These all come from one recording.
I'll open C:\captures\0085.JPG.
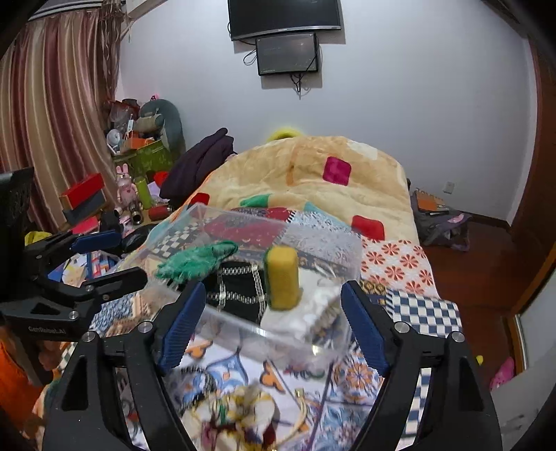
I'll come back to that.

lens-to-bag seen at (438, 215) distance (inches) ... 40
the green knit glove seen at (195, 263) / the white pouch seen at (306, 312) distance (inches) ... 5
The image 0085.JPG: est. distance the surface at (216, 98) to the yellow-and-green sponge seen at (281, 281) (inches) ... 64
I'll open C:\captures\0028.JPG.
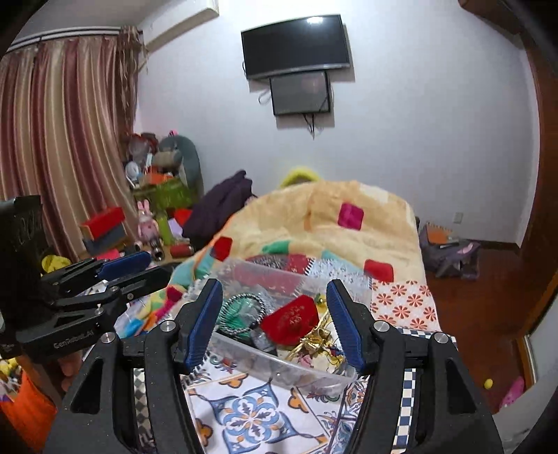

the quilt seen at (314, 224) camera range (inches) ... 29
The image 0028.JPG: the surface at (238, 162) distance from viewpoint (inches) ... 66
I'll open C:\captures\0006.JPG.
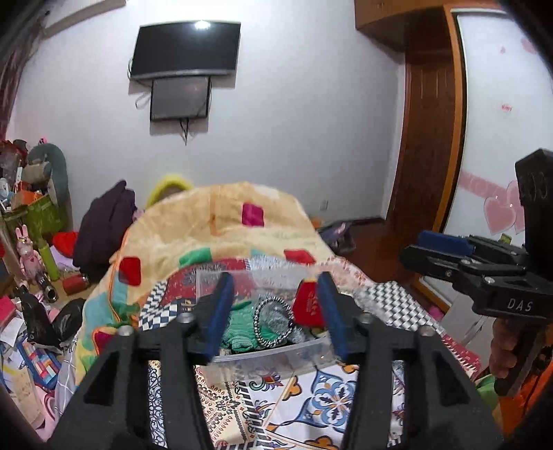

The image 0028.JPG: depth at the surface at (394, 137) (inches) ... 46
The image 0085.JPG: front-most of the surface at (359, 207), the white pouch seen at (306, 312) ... white pouch seen at (306, 312)
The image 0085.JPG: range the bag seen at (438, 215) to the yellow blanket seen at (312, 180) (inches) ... 37
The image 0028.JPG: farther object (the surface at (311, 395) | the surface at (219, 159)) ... surface at (219, 159)
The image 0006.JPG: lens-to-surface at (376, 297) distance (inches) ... 16
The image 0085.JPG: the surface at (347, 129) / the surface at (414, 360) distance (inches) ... 58
